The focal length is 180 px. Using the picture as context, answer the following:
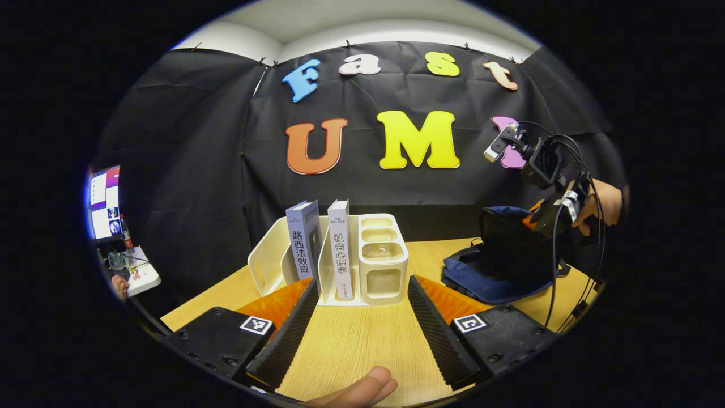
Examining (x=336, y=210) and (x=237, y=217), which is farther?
(x=237, y=217)

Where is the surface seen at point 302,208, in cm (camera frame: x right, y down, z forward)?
(-11.6, 0.5, 33.6)

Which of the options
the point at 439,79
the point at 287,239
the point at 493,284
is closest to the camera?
the point at 493,284

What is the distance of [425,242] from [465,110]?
0.710 meters

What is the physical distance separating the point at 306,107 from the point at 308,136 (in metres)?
0.188

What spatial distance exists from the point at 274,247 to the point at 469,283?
0.519 metres

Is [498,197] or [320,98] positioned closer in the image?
[498,197]

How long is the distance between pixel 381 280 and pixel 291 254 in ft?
0.680

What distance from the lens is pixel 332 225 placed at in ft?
1.068

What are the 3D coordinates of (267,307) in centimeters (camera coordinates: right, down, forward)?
(-5.9, 7.2, 8.4)

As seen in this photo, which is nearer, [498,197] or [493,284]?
[493,284]

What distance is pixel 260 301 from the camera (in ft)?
0.293

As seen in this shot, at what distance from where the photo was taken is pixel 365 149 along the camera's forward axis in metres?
0.738

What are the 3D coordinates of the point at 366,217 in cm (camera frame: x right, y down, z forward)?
(1.4, 3.6, 49.8)

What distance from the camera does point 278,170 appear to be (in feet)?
2.503

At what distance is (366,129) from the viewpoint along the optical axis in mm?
730

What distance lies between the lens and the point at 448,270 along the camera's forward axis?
0.421 m

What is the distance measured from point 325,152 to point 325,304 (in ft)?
2.191

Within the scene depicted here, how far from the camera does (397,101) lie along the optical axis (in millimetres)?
677

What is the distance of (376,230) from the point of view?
1.441ft

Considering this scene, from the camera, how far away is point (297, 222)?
1.081 ft

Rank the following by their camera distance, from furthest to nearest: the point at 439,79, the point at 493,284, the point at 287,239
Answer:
1. the point at 439,79
2. the point at 287,239
3. the point at 493,284

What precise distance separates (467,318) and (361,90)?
37.75 inches
